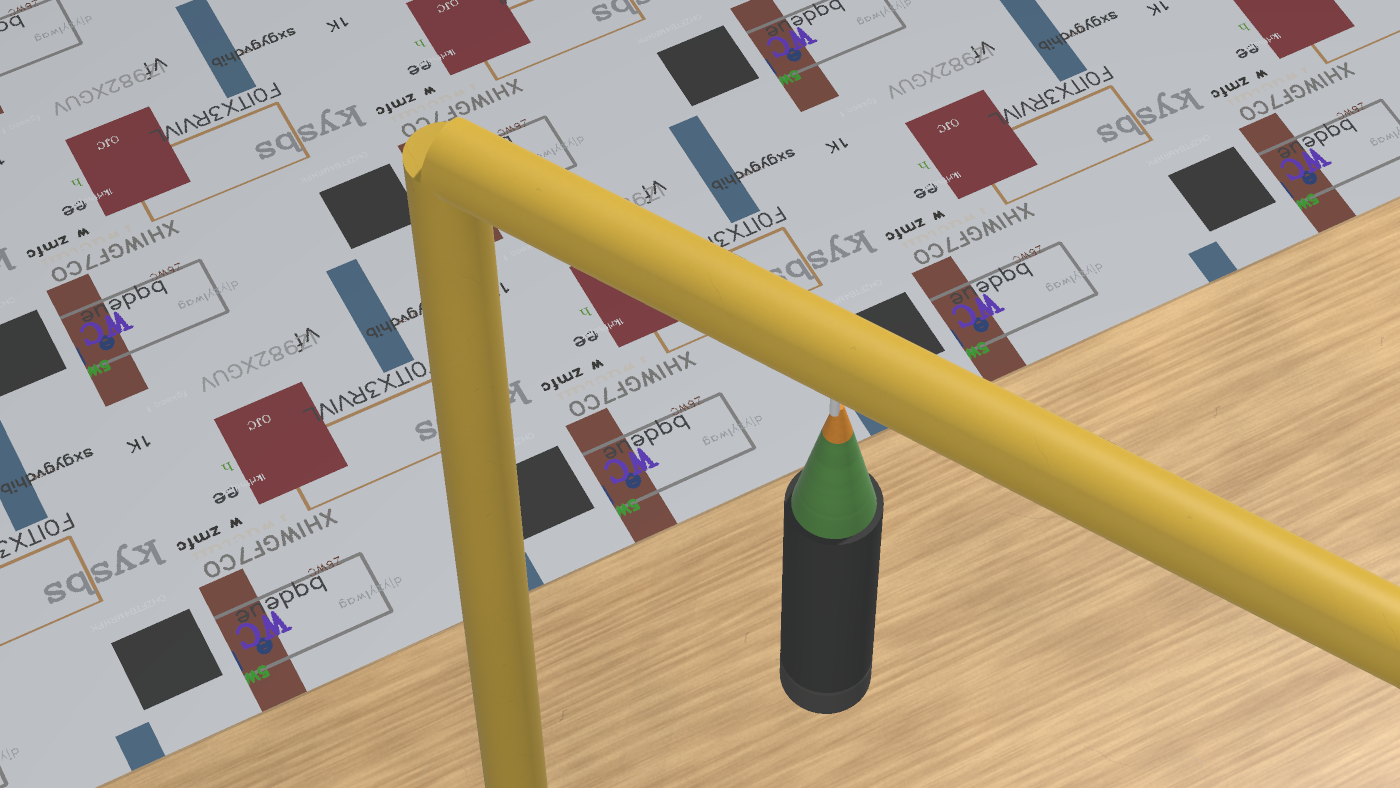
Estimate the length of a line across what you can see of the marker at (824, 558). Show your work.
Physical span ≈ 1.5 cm
Edge pixels: (783, 557), (879, 560)
Apparent span = √((879 − 783)² + (560 − 557)²) = 96 px
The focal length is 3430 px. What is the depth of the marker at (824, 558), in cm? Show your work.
Distance from the camera = focal length × physical span ÷ apparent span = 3430 × 1.5 ÷ 96 = 53.6 cm
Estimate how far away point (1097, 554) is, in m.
1.02
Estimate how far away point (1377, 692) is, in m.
0.99
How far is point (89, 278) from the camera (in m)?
2.09
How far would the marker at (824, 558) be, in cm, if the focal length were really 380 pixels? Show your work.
Distance from the camera = focal length × physical span ÷ apparent span = 380 × 1.5 ÷ 96 = 5.9 cm
